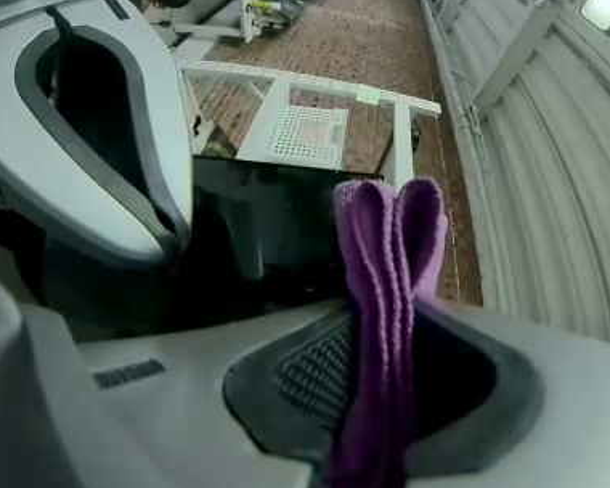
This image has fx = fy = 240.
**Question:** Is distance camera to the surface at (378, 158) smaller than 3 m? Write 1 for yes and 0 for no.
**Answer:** 1

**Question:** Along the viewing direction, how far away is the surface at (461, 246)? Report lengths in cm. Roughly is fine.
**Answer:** 119 cm

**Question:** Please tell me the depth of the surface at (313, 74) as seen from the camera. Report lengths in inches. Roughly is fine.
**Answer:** 65 in

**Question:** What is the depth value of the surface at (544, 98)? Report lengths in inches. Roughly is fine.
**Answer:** 32 in

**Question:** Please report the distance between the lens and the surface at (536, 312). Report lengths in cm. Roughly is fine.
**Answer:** 100 cm

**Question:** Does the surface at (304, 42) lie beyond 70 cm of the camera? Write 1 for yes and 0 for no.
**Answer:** 1

